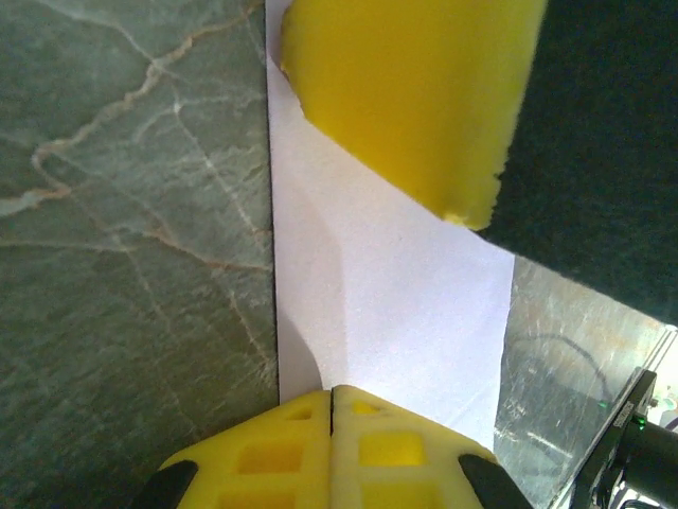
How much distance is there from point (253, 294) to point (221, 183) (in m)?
0.02

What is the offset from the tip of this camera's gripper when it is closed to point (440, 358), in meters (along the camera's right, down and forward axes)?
(0.031, -0.004, 0.032)

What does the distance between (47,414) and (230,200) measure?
0.04m

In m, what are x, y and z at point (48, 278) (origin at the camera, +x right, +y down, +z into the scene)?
(-0.036, 0.003, 0.052)

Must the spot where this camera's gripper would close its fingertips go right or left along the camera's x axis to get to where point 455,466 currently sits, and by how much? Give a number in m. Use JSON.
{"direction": "right", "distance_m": 0.016}

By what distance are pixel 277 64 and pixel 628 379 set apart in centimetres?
44.7

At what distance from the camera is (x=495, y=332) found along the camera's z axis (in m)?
0.15

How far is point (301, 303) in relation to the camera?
0.268 feet

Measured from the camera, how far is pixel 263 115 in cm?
6.7

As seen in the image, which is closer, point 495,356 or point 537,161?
point 537,161

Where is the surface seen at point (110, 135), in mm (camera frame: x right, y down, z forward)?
(-29, -15, 53)

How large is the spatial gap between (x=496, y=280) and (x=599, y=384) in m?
0.22

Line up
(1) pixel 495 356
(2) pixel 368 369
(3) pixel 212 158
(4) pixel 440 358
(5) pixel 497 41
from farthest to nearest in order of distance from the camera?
(1) pixel 495 356 > (4) pixel 440 358 > (2) pixel 368 369 > (3) pixel 212 158 > (5) pixel 497 41

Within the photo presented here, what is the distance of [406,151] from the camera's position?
0.05 meters

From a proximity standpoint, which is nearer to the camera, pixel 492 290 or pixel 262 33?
pixel 262 33

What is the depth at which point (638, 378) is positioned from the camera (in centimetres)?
41.7

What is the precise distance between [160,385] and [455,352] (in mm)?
93

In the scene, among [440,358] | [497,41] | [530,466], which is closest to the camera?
[497,41]

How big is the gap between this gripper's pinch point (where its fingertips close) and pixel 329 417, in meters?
0.02

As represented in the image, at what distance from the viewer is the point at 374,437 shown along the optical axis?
0.07m

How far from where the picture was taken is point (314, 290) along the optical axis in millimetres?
83

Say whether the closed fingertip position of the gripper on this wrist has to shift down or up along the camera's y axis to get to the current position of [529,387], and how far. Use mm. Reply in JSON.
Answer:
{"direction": "down", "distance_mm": 26}

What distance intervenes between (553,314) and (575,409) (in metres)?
0.12

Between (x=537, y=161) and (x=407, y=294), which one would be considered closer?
(x=537, y=161)

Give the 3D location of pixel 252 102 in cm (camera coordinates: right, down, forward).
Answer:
(-1.3, -2.4, 6.5)

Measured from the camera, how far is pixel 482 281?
133mm

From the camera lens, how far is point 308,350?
0.283ft
